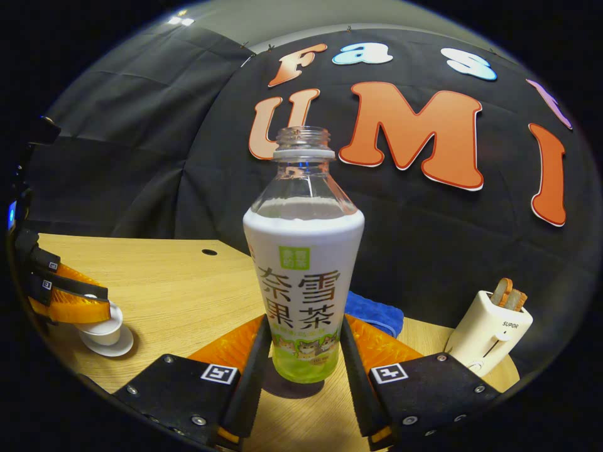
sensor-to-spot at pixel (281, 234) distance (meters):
0.07
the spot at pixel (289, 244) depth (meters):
0.08
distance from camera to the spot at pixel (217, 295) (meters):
0.37
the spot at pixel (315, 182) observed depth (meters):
0.09
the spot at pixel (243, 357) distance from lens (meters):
0.08
